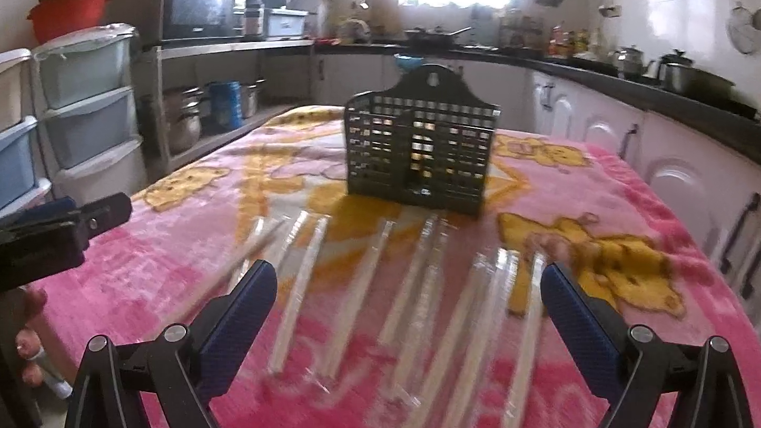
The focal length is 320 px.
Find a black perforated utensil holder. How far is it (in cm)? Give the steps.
Pixel: (421, 156)
Edges: (342, 121), (491, 147)
Span in pixels = √((491 - 342)² + (147 - 121)²) = 151 px
True span ≈ 17.6 cm
Depth = focal length · true span / span in pixels = 320 · 17.6 / 151 = 37.3 cm
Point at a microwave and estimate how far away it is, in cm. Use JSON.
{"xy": [199, 1], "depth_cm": 82.6}
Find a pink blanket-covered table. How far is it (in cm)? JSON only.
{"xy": [649, 303], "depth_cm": 22.3}
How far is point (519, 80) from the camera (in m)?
1.70
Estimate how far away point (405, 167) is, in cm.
38.0
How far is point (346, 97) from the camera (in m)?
1.88
